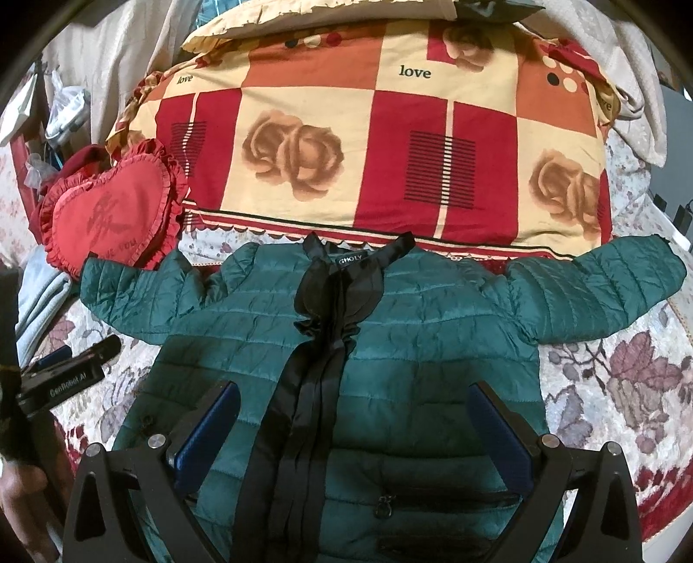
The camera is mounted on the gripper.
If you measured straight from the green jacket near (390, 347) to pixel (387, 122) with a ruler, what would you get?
~37.7 centimetres
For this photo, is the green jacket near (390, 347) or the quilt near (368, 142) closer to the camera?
The green jacket
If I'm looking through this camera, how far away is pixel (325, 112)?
~38.3 centimetres
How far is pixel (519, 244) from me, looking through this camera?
~39.5 centimetres
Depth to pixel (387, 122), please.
~37.8 centimetres
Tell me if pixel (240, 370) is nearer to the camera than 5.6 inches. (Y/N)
N
